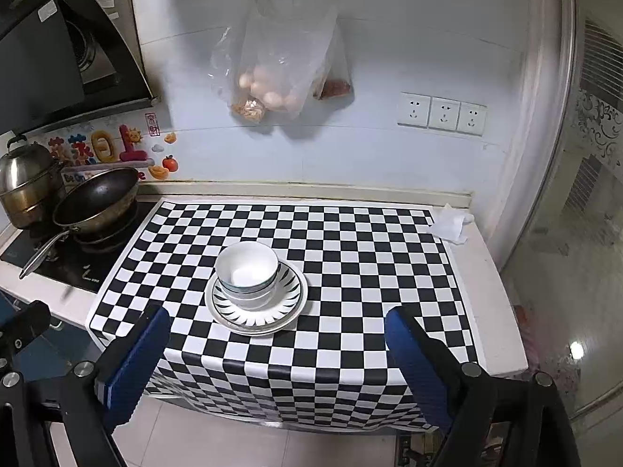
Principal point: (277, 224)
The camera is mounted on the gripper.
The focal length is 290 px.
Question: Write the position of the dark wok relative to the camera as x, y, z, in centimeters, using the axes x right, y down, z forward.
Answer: (-61.0, -8.4, 84.6)

